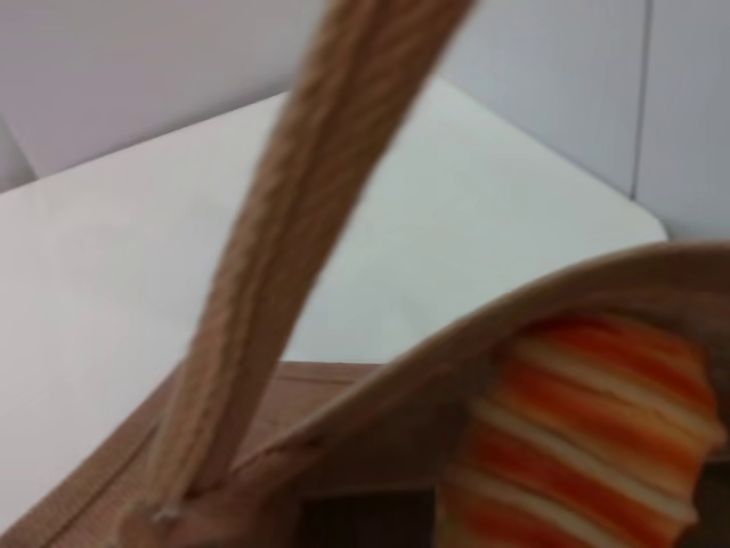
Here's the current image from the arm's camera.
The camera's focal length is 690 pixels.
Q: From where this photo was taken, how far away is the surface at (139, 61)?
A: 62.8 cm
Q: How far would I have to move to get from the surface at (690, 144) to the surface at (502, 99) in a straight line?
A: 20.4 cm
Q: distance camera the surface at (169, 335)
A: 45.5 cm
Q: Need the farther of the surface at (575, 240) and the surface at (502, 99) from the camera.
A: the surface at (502, 99)
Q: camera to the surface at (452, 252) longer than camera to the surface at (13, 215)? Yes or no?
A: no
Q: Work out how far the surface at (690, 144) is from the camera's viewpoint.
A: 41.7 cm
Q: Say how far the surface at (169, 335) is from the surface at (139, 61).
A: 29.9 cm
